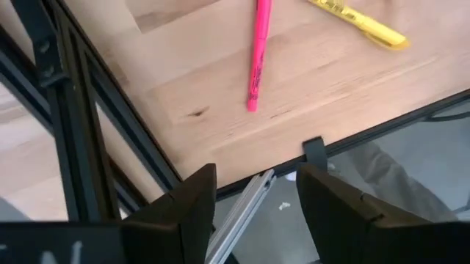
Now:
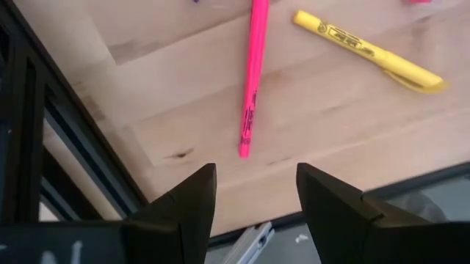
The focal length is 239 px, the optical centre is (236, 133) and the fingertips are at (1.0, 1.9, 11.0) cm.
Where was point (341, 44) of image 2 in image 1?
[329, 10]
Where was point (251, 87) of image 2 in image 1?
[259, 49]
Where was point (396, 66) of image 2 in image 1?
[372, 28]
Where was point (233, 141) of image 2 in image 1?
[242, 98]
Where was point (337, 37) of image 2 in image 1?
[327, 5]
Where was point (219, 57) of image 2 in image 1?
[231, 24]
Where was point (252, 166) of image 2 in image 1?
[258, 120]
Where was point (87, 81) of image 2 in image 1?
[114, 49]
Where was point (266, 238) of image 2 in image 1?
[270, 182]
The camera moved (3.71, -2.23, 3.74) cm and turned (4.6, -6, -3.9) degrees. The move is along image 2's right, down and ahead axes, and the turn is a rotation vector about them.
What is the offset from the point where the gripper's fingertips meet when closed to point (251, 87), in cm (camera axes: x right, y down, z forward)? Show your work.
Same point in image 1: (259, 49)
Lens distortion: small
Corrected for the turn = (259, 49) rotated by (-4.6, 6, 3.9) degrees = (289, 71)
Disparity in x = 289 - 251 = 38 px
Pixels from centre = 289 - 236 = 53 px
Depth = (focal length × move right - pixels from centre × move ahead) / disparity = (239 × 3.71 - 53 × 3.74) / 38 = (886.69 - 198.22) / 38 = 688.47 / 38 = 18.1 cm
Right of the camera = (x - centre x) × depth / focal length = (251 - 236) × 18.1 / 239 = 1.1 cm
Down from the camera = (y - centre y) × depth / focal length = (87 - 133) × 18.1 / 239 = -3.5 cm
From the fingertips = (right, down, depth) - fingertips = (1.1, -3.5, 18.1) - (1.0, 1.9, 11.0) = (0.1, -5.4, 7.1) cm
Would the fingertips close on that exact spot? no
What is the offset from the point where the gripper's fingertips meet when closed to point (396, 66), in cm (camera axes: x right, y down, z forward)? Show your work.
Same point in image 1: (372, 28)
Lens distortion: small
Corrected for the turn = (372, 28) rotated by (-4.6, 6, 3.9) degrees = (409, 54)
Disparity in x = 409 - 396 = 13 px
Pixels from centre = 409 - 236 = 173 px
Depth = (focal length × move right - pixels from centre × move ahead) / disparity = (239 × 3.71 - 173 × 3.74) / 13 = (886.69 - 647.02) / 13 = 239.67 / 13 = 18.4 cm
Right of the camera ≈ 12.5 cm
Down from the camera ≈ -5.3 cm
From the fingertips = (right, down, depth) - fingertips = (12.5, -5.3, 18.4) - (1.0, 1.9, 11.0) = (11.5, -7.2, 7.4) cm
Would the fingertips close on that exact spot? no
